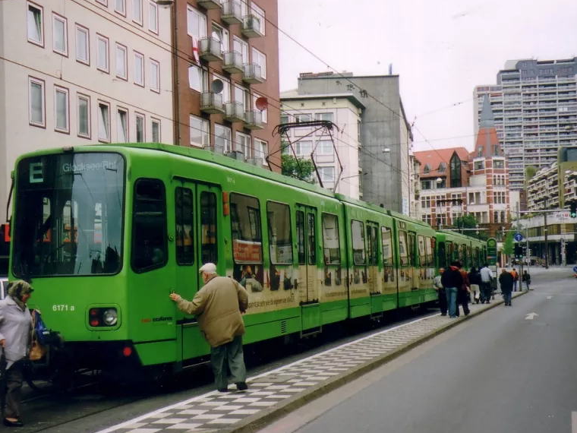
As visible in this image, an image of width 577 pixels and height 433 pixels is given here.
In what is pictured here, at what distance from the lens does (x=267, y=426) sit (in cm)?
848

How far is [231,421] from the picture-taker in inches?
326

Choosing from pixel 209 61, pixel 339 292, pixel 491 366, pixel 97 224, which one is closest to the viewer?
pixel 97 224

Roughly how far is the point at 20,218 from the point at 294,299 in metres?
5.89

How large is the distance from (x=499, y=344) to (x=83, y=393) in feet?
32.1

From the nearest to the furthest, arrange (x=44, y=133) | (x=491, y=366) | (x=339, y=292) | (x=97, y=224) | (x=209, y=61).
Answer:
(x=97, y=224) < (x=491, y=366) < (x=339, y=292) < (x=44, y=133) < (x=209, y=61)

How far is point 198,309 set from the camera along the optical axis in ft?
33.5

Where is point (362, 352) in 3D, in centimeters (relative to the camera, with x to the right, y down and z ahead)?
(134, 246, 1524)

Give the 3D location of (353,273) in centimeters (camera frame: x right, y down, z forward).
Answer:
(153, 133, 1981)

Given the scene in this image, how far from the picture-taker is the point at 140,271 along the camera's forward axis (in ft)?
33.1

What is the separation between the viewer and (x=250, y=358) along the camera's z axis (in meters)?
15.3

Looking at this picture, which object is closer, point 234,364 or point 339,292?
point 234,364

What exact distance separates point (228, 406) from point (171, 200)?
111 inches

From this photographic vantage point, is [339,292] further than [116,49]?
No

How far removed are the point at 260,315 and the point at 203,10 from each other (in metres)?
30.3

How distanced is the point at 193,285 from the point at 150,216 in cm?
123

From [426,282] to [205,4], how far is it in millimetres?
18740

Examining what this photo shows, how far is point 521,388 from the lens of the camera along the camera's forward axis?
1104cm

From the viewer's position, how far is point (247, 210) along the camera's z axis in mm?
13074

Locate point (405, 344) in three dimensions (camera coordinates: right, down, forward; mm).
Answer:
(2284, 2492, 16360)

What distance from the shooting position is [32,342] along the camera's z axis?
9.16 m

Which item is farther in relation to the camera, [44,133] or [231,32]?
[231,32]

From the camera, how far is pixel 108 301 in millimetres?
9872
